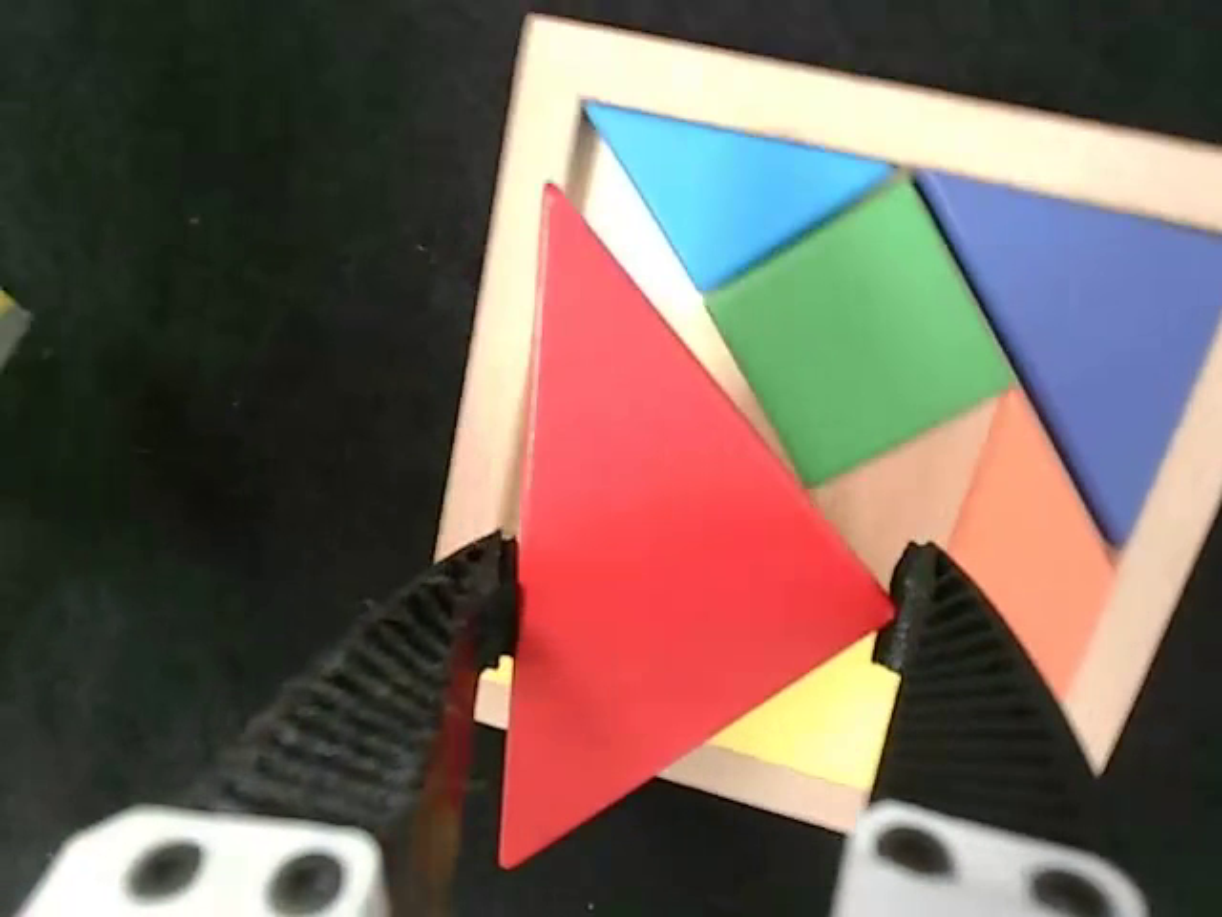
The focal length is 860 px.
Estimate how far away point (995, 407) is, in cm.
14.0
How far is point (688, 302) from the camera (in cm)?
14.9
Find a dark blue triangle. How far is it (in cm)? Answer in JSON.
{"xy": [1070, 325], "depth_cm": 13.8}
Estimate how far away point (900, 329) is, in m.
0.138
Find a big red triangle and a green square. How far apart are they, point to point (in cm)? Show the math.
Big red triangle: at (650, 554), depth: about 12.5 cm
Green square: at (860, 325), depth: about 13.8 cm
Offset in the image plane: about 4.9 cm
Depth offset = 13.8 - 12.5 = 1.3 cm
Distance = sqrt(offset in the image plane^2 + depth offset^2) = sqrt(4.9^2 + 1.3^2) = 5.1 cm
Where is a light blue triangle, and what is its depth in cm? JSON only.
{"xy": [736, 182], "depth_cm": 13.8}
